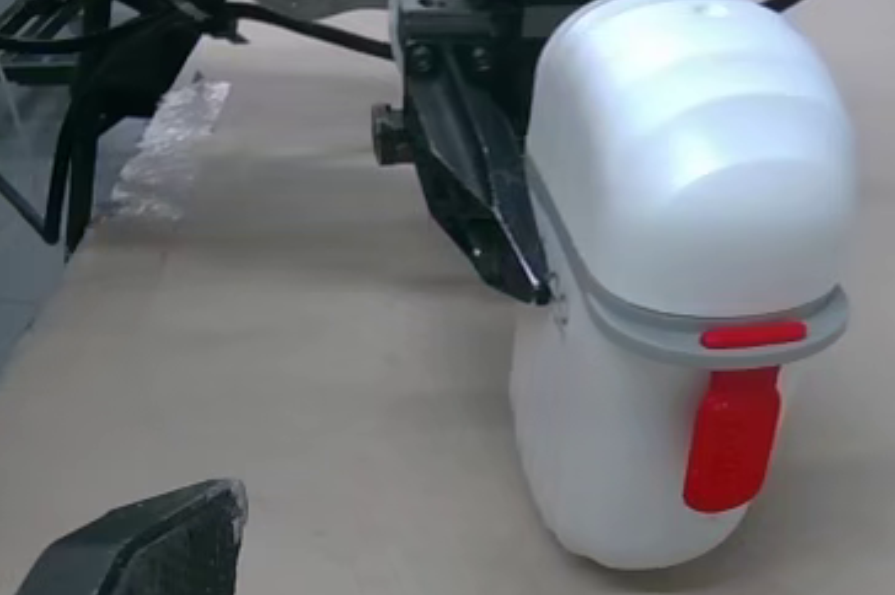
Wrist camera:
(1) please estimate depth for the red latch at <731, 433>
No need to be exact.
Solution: Approximately 16 centimetres
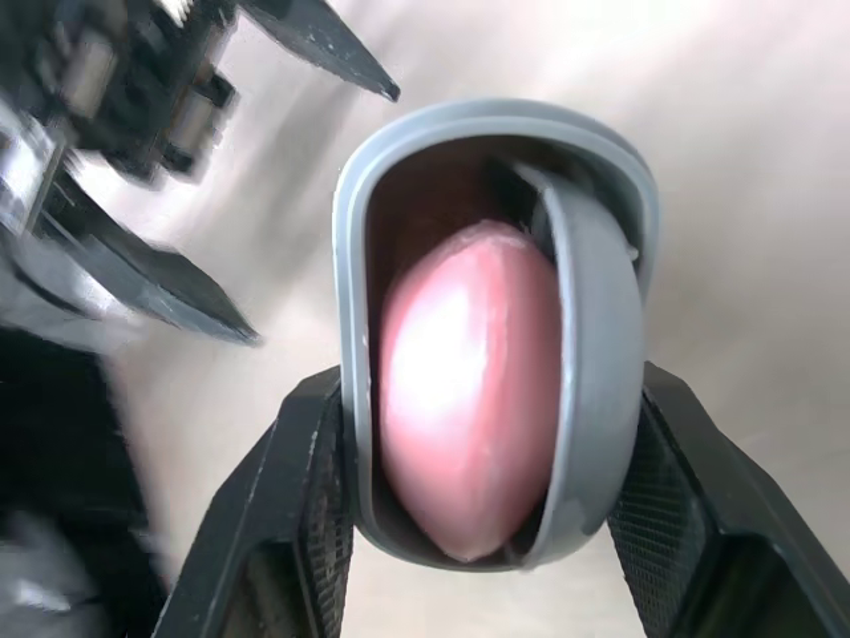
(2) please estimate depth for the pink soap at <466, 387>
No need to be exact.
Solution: Approximately 6 centimetres
